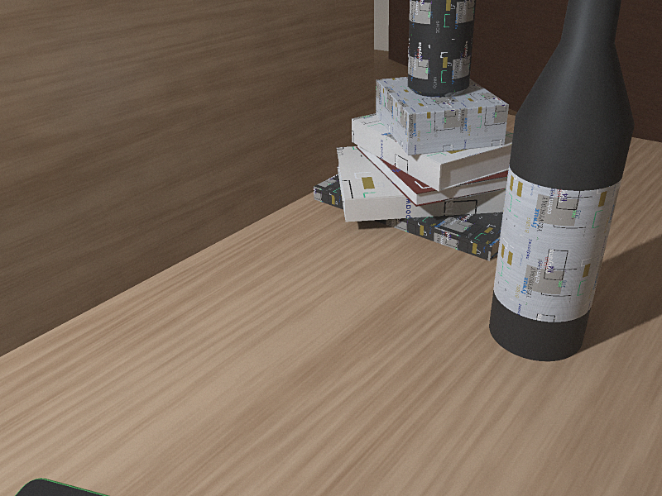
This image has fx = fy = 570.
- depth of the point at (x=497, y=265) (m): 0.455
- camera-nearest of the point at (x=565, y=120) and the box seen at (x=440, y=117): point at (x=565, y=120)
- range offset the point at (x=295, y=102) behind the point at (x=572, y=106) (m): 0.632
